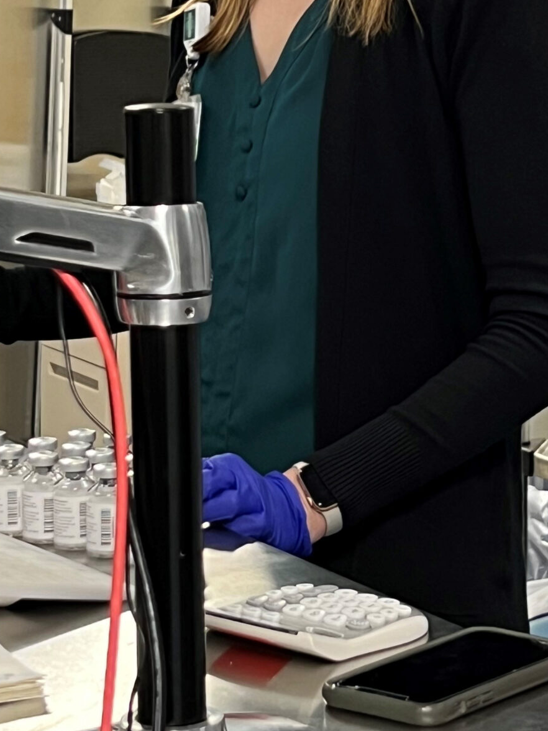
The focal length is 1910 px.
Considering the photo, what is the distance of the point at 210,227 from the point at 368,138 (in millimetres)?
201

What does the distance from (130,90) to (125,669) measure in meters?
3.46

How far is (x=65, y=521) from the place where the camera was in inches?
53.5

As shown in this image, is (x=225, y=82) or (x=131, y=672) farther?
(x=225, y=82)

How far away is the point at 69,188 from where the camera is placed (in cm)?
451

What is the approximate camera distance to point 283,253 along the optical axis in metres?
1.58

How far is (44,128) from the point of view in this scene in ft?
15.0

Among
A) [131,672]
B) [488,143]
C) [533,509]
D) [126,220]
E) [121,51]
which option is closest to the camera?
[126,220]

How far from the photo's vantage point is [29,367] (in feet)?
15.6

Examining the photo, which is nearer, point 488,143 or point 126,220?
point 126,220

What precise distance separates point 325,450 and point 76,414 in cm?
305

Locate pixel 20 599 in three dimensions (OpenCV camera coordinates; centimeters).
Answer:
(-16, 15, 123)

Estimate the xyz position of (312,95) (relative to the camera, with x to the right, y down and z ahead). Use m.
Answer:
(0.03, -0.22, 1.56)

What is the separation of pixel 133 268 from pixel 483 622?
779mm

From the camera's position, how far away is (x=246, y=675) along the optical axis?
1108 mm

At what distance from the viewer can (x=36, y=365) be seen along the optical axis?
15.5 ft

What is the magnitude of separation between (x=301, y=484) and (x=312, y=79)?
1.14ft

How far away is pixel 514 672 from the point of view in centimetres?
106

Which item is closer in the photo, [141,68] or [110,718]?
[110,718]

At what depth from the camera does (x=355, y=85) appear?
4.98 ft

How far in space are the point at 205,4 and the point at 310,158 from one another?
227 millimetres

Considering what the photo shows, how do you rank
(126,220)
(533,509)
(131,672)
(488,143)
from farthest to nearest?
(533,509) > (488,143) > (131,672) > (126,220)

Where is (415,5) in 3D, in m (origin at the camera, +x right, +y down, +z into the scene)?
(0.11, -0.28, 1.50)
